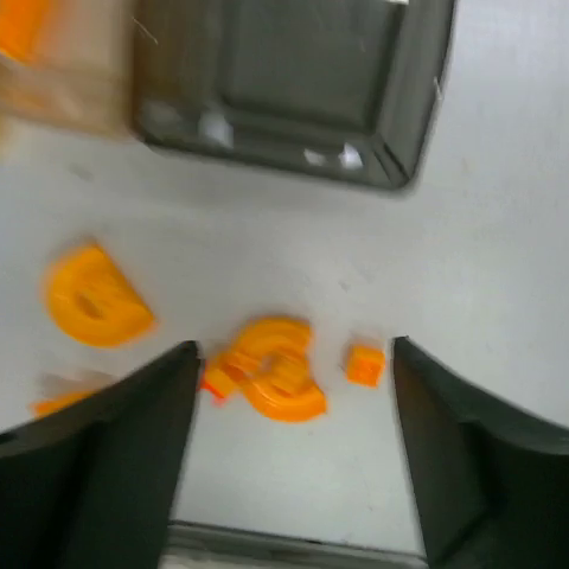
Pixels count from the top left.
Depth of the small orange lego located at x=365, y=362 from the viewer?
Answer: 0.225 m.
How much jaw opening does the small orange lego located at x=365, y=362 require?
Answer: 0.017 m.
